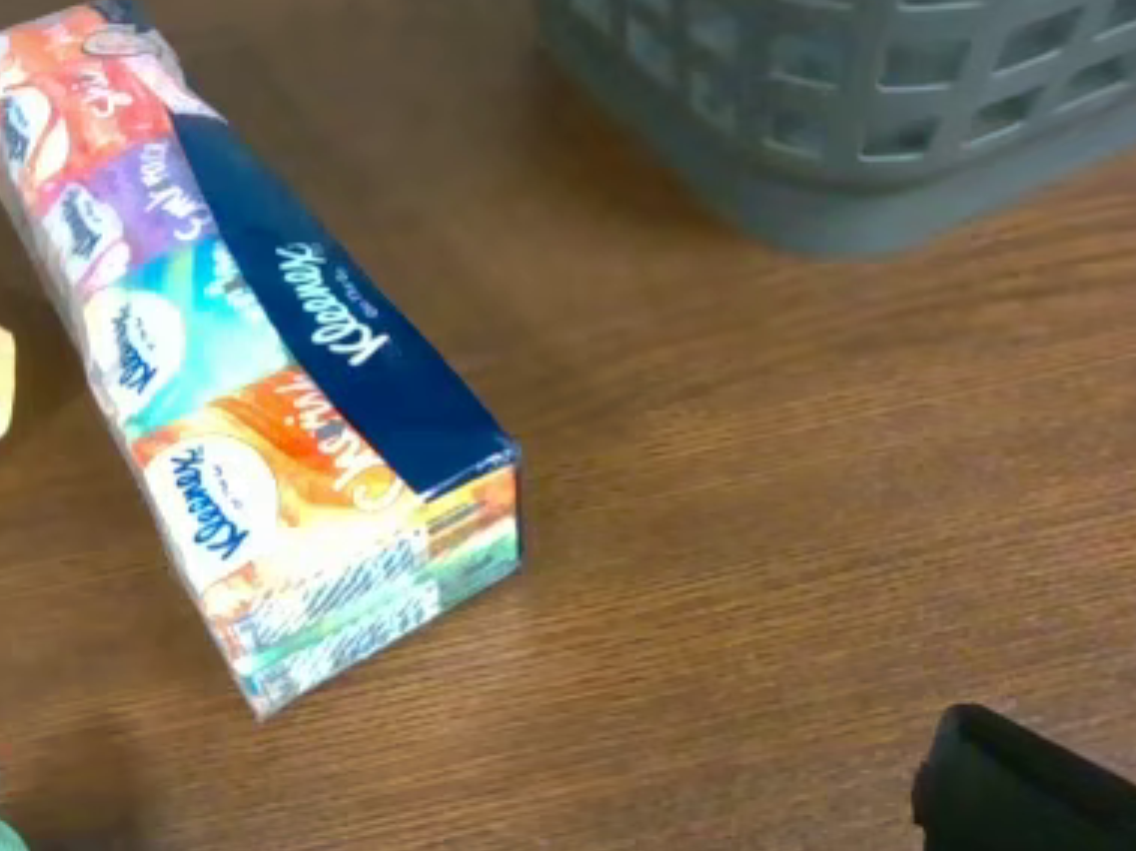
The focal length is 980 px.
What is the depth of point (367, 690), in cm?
23.0
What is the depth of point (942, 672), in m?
0.218
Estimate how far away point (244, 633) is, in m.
0.198
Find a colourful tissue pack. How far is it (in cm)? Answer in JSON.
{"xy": [319, 453], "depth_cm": 20.7}
